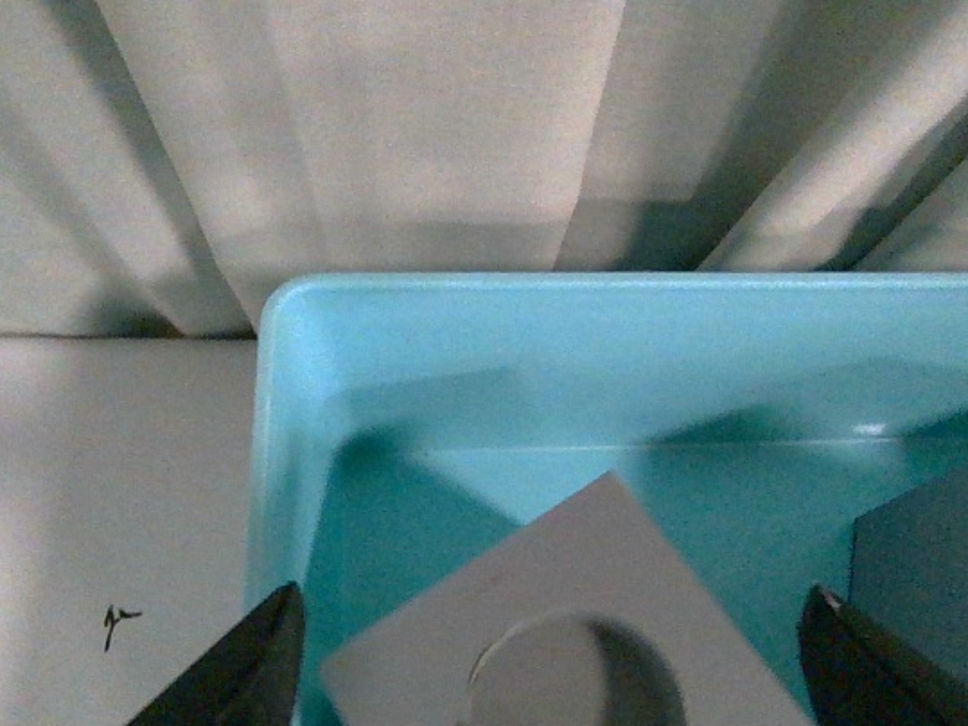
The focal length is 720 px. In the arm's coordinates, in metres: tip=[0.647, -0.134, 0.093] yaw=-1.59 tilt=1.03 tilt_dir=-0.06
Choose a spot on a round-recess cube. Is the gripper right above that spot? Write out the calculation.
Round-recess cube: at (618, 557)
Spot straight below the gripper: (476, 689)
Gap right in the picture ~ 0.035 m
Gap up in the picture ~ 0.033 m
Picture right, in the arm's axes = (cos(yaw), sin(yaw)) = (cos(-1.59), sin(-1.59)) = (-0.019, -1.000)
Picture up, in the arm's axes = (-sin(yaw), cos(yaw)) = (1.000, -0.019)
Move = gap right * picture right + gap up * picture up = 0.035 * (-0.019, -1.000) + 0.033 * (1.000, -0.019) = (0.032, -0.036) m
Goal = tip + move = (0.647, -0.134) + (0.032, -0.036) = (0.679, -0.170) m
Distance to move = sqrt(0.032**2 + (-0.036)**2) = 0.048 m
Lined up (within 0.02 m)? 0.048 >= 0.02, so no
